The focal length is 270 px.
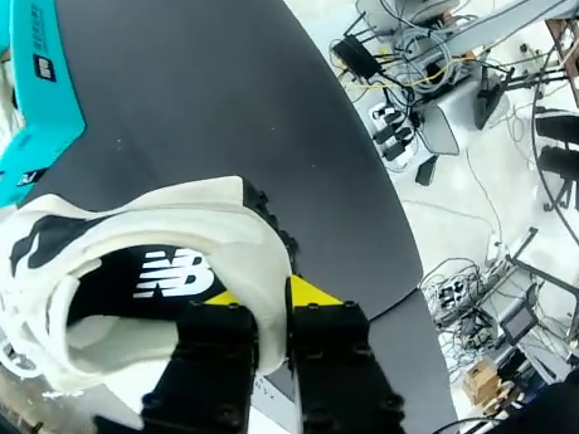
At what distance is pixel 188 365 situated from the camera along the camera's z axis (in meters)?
0.063

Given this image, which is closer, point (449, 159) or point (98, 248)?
point (98, 248)

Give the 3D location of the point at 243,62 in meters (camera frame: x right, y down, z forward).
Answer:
(-0.067, -0.233, 0.349)

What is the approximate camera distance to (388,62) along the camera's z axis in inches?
36.04

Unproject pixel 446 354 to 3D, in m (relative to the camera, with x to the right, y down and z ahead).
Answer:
(1.081, 0.975, 1.416)

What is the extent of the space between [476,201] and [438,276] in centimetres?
48.2

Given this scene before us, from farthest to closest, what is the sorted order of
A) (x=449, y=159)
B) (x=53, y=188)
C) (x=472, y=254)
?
1. (x=472, y=254)
2. (x=449, y=159)
3. (x=53, y=188)

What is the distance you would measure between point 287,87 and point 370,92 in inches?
30.40

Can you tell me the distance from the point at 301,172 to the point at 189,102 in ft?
0.672

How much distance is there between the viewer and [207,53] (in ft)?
1.115

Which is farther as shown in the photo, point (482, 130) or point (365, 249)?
point (482, 130)

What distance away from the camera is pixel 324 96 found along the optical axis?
37.1 centimetres

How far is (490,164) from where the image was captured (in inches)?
48.37

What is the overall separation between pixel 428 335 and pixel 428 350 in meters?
0.058

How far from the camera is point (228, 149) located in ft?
1.245

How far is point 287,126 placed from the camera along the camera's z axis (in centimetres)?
37.9

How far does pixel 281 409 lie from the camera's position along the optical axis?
46.2 centimetres
